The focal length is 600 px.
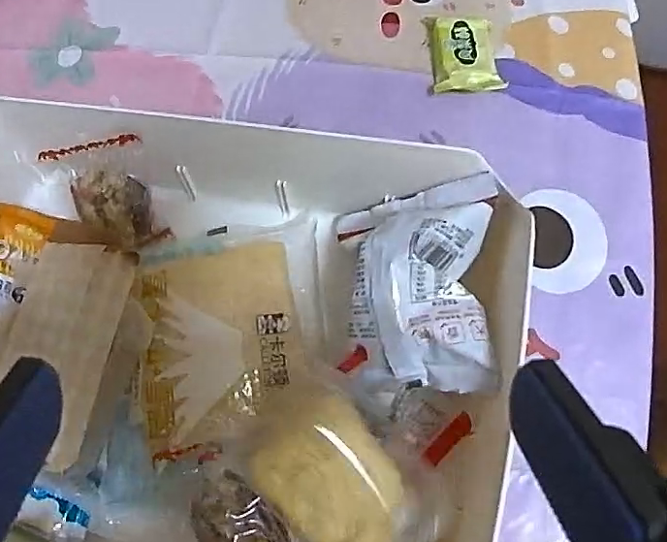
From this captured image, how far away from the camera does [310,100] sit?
1.242ft

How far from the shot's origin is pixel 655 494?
7.6 centimetres

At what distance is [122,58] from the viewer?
39.8 centimetres

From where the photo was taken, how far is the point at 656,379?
95.3 centimetres

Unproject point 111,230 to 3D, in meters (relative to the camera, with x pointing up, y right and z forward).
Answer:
(0.020, -0.118, 0.298)

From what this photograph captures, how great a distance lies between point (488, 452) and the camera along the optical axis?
0.790ft

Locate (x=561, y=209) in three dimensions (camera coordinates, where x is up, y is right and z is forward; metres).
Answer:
(0.035, 0.142, 0.347)

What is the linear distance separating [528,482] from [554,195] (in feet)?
0.565

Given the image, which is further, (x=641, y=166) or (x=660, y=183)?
(x=660, y=183)

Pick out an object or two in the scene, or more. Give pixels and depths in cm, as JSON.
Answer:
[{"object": "tan paper bag", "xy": [71, 316], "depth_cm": 26.7}, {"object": "green pack", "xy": [463, 54], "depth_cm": 36.7}]

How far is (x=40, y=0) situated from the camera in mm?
426

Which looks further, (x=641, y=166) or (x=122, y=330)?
(x=641, y=166)

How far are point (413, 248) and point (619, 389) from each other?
0.526 ft

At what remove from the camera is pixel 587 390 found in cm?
31.2

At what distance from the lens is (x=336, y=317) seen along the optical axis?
320 mm

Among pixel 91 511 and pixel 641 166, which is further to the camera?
pixel 641 166

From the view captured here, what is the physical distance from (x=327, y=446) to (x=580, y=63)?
319 mm

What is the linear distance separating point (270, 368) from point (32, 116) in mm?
189
